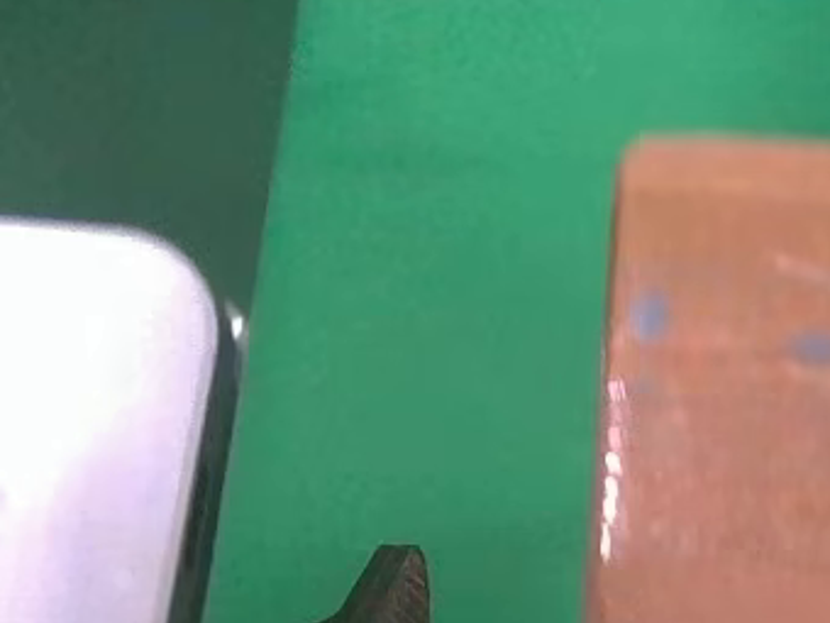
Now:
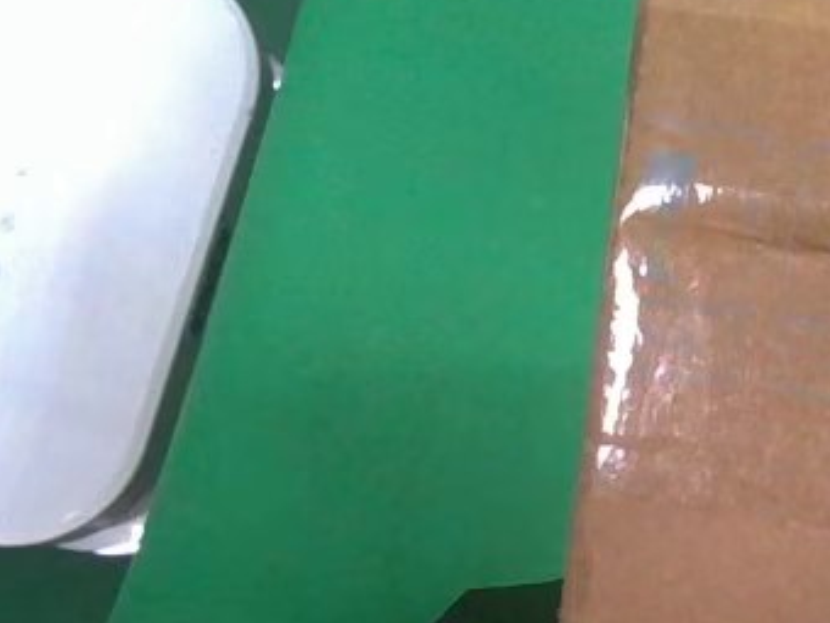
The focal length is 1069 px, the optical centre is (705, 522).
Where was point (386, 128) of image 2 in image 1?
[354, 342]
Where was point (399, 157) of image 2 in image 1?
[368, 365]
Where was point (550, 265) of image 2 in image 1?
[517, 433]
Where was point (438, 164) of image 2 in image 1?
[404, 365]
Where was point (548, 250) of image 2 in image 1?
[512, 421]
